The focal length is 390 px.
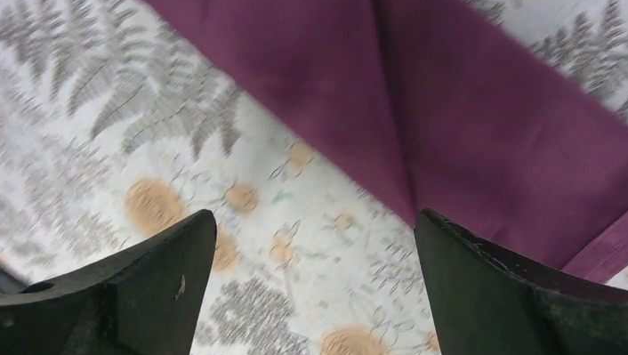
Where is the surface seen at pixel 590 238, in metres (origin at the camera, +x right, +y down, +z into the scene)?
(0.121, 0.026, 0.166)

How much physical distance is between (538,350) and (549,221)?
0.402ft

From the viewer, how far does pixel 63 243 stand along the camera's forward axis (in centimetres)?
25.4

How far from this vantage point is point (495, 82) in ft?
0.531

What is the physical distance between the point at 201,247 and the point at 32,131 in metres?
0.174

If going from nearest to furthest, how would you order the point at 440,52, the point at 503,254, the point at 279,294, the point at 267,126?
the point at 503,254 → the point at 440,52 → the point at 267,126 → the point at 279,294

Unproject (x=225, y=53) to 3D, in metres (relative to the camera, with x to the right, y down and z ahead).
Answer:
(-0.042, -0.059, 0.183)

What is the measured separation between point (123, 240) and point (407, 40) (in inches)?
8.04

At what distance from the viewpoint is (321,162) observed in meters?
0.199

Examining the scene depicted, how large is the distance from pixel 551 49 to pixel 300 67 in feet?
0.358

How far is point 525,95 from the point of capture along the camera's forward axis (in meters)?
0.161

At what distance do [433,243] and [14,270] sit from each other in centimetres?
29.4

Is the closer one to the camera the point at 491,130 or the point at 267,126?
the point at 491,130

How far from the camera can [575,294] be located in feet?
0.225

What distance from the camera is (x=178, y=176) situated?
0.721 ft

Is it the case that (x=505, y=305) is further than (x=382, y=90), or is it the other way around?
(x=382, y=90)

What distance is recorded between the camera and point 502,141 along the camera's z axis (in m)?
0.167

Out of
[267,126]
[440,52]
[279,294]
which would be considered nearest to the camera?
[440,52]

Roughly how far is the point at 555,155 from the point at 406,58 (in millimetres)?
76

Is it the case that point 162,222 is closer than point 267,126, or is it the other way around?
point 267,126

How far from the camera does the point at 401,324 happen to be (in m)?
0.219

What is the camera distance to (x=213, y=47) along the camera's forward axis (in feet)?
0.604

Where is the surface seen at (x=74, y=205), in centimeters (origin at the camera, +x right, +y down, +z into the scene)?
(-15.1, 1.7, 24.2)
